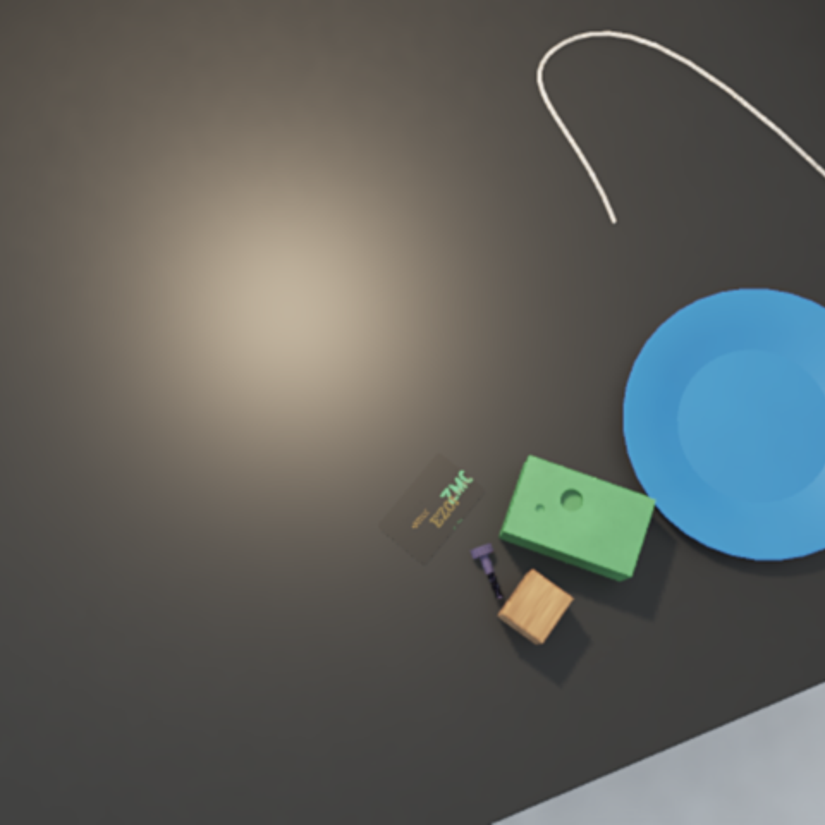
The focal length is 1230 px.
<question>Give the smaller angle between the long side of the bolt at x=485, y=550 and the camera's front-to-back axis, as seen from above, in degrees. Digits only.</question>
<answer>22</answer>
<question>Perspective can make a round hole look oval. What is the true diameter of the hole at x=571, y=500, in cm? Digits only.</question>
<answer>1.9</answer>
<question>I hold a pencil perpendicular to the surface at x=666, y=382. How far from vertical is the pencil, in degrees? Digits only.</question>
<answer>21</answer>
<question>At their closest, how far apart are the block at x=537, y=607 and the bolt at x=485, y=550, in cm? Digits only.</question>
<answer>0.5</answer>
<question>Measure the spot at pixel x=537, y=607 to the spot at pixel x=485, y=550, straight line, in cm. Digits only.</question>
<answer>7.2</answer>
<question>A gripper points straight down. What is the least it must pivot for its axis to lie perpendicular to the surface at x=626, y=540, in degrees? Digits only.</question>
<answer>0</answer>
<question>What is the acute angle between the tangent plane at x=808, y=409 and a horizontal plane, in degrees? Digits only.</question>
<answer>0</answer>
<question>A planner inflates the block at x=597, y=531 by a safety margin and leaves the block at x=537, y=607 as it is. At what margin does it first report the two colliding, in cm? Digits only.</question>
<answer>2.1</answer>
